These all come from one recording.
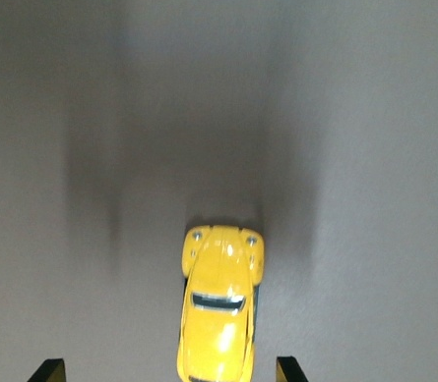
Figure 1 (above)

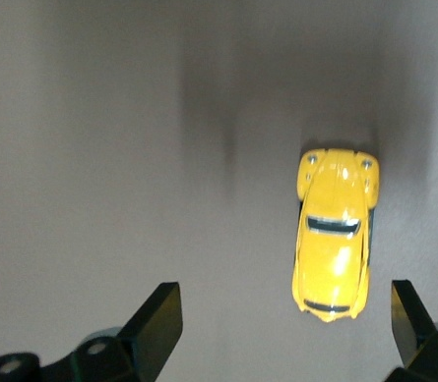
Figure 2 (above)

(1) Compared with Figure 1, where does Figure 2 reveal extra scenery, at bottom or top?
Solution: Bottom.
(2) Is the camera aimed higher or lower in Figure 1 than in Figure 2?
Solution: Higher.
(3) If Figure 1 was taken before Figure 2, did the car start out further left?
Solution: Yes.
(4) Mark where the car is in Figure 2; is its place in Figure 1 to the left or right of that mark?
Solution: Left.
